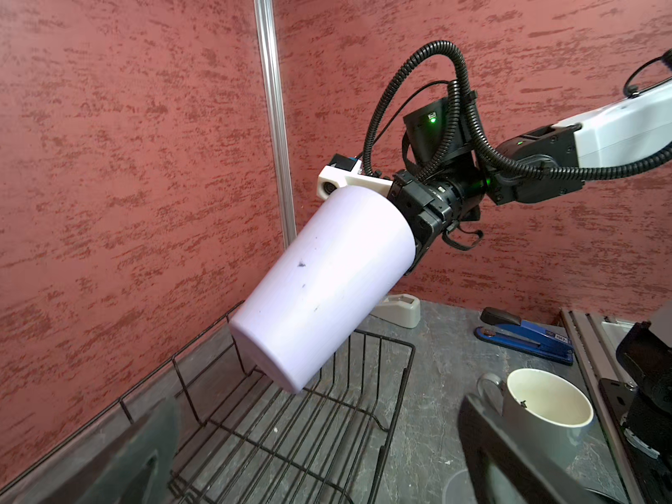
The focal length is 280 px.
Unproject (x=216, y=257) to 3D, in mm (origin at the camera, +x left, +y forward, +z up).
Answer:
(296, 674, -12)

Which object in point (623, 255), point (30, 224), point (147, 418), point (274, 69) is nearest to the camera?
point (147, 418)

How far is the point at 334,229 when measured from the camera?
0.644 ft

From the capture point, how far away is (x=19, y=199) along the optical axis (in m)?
0.35

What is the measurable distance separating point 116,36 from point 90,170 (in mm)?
209

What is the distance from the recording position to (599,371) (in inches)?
20.36

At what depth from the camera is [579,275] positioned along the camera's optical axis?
2.130ft

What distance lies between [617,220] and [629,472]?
424mm

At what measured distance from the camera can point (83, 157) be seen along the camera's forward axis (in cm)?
41.0

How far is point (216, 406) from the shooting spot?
47.3 centimetres

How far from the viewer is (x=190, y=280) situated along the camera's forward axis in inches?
24.20

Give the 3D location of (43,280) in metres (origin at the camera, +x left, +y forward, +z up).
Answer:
(0.428, 0.384, -0.039)

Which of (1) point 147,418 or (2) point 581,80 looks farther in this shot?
(2) point 581,80

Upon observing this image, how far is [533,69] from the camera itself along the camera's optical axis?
1.869ft

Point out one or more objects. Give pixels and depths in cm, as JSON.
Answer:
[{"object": "white tape dispenser", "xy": [400, 308], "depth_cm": 65.2}]

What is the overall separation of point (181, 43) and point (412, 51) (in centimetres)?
48.5

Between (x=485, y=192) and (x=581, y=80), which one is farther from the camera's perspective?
(x=581, y=80)

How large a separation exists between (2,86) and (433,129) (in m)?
0.53
